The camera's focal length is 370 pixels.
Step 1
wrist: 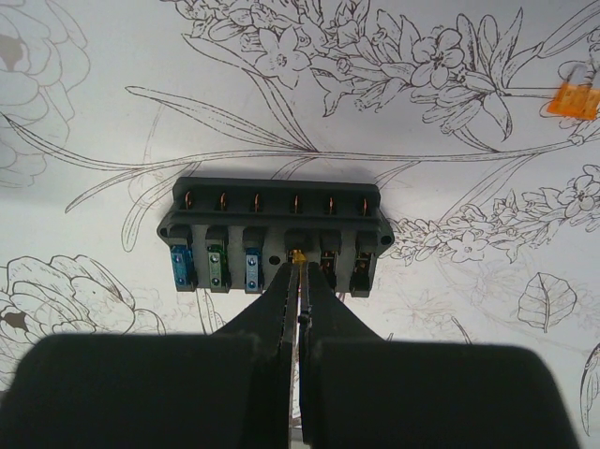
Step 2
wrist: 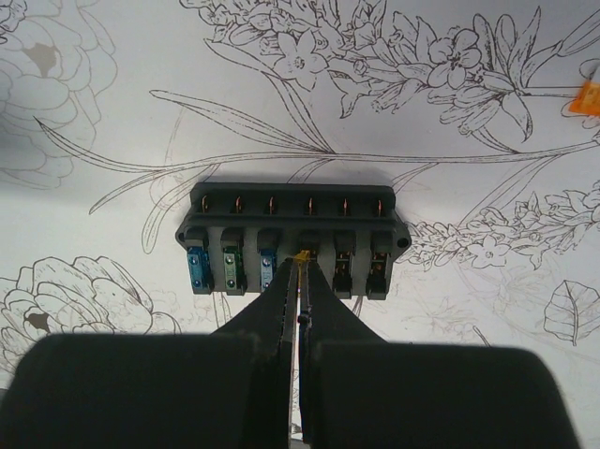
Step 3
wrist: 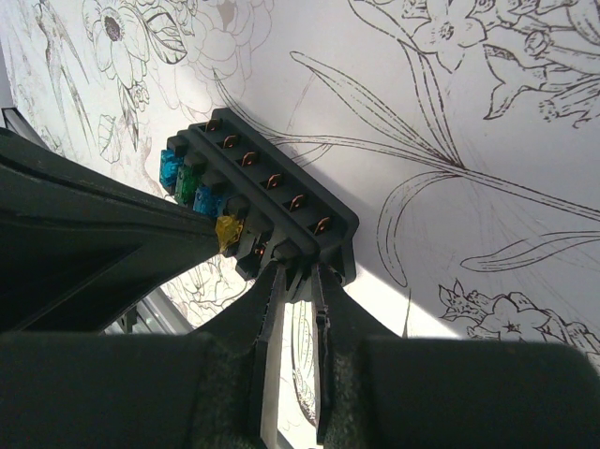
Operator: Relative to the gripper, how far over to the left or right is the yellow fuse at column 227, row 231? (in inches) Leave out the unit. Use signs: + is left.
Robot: 1.0
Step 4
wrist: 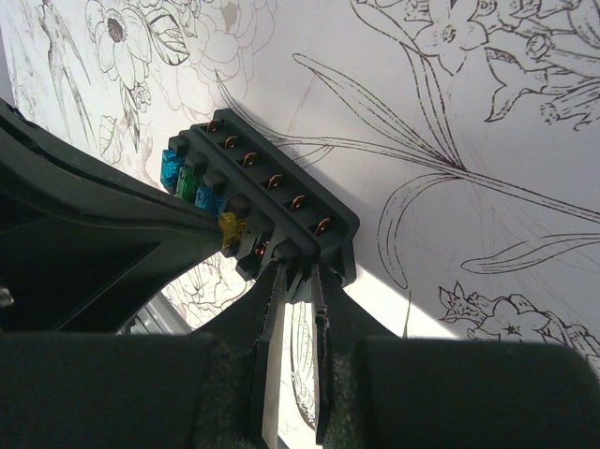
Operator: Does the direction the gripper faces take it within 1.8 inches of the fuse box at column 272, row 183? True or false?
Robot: True.
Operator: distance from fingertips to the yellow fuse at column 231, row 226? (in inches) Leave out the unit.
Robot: 1.2
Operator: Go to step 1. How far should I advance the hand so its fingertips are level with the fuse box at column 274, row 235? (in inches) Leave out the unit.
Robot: 0.7
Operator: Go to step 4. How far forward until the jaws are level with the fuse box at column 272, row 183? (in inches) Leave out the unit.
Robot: 1.3
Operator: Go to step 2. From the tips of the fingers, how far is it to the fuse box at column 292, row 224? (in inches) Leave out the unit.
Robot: 0.8
